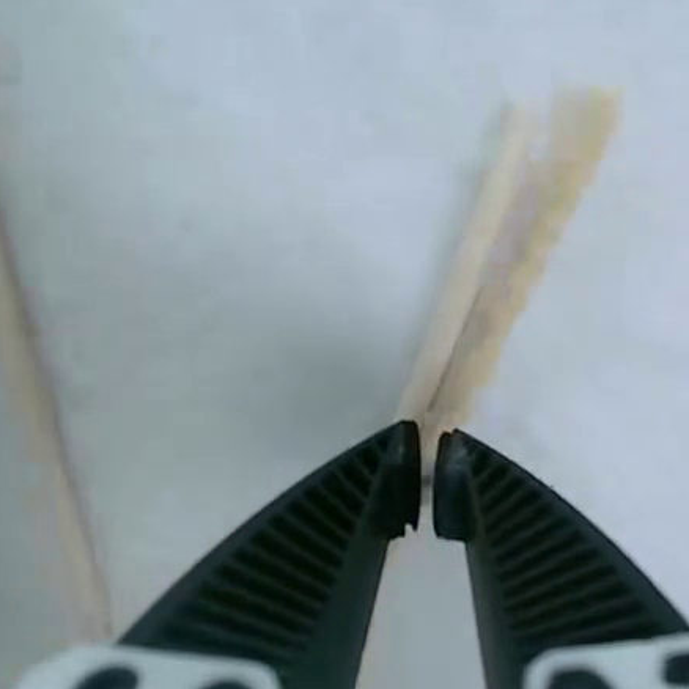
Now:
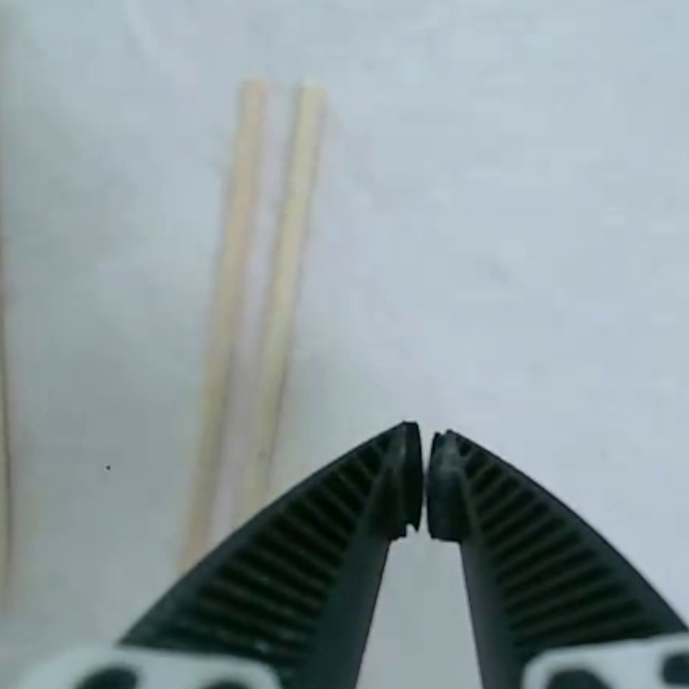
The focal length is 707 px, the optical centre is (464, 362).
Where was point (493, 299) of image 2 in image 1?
[661, 381]
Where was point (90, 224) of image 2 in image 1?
[139, 303]
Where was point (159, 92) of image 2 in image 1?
[212, 132]
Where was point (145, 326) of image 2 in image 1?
[225, 417]
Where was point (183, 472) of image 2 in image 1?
hidden
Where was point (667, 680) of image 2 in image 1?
on the gripper
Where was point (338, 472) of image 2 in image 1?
on the gripper
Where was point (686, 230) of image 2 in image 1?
out of view
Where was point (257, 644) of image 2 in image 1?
on the gripper
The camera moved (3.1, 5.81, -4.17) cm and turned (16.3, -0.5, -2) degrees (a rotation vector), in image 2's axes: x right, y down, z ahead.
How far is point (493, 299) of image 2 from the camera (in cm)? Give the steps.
Same point in image 1: (661, 381)
Lens distortion: small
Corrected for the turn = (661, 381) rotated by (-16.3, 0.5, 2) degrees = (674, 597)
Shift in y = 597 − 299 = 298 px
Pixels from centre = 597 − 362 = 235 px
Depth = (focal length × move down − pixels from centre × move ahead) / shift = (707 × 5.81 − 235 × (-4.17)) / 298 = (4107.67 − (-979.95)) / 298 = 5087.62 / 298 = 17.1 cm
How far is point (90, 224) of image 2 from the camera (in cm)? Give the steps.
Same point in image 1: (139, 303)
Lens distortion: small
Corrected for the turn = (139, 303) rotated by (-16.3, 0.5, 2) degrees = (140, 495)
Shift in y = 495 − 224 = 271 px
Pixels from centre = 495 − 362 = 133 px
Depth = (focal length × move down − pixels from centre × move ahead) / shift = (707 × 5.81 − 133 × (-4.17)) / 271 = (4107.67 − (-554.61)) / 271 = 4662.28 / 271 = 17.2 cm
